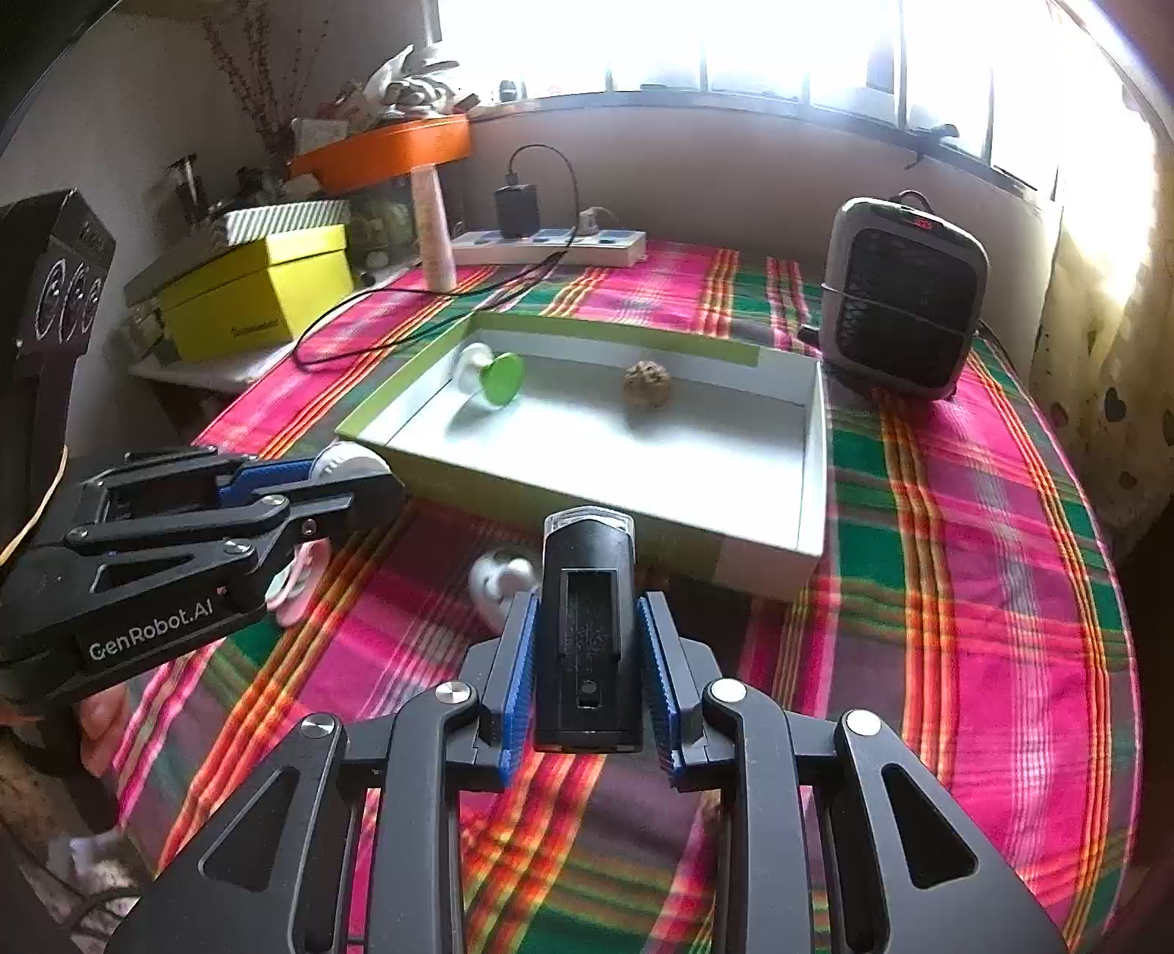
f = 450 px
Jaw opening for the black lamp at (588, 624)?
Answer: About 2.4 centimetres.
How far away from the viewer does the black lamp at (588, 624) sit?
Answer: About 10.4 centimetres.
